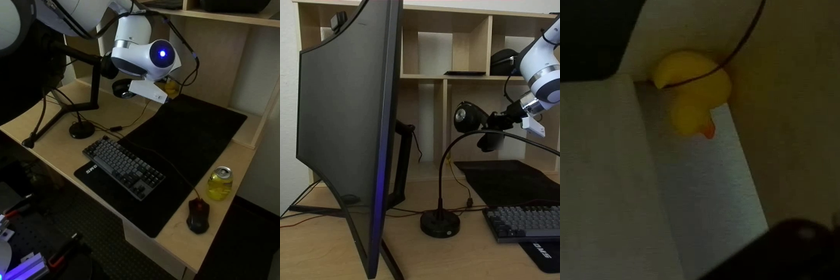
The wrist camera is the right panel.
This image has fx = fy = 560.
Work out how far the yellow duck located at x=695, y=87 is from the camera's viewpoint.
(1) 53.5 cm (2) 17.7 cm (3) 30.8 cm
(1)
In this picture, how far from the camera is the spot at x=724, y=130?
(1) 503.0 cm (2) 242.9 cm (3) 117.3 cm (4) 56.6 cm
(4)
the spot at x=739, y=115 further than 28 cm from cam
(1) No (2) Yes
(2)
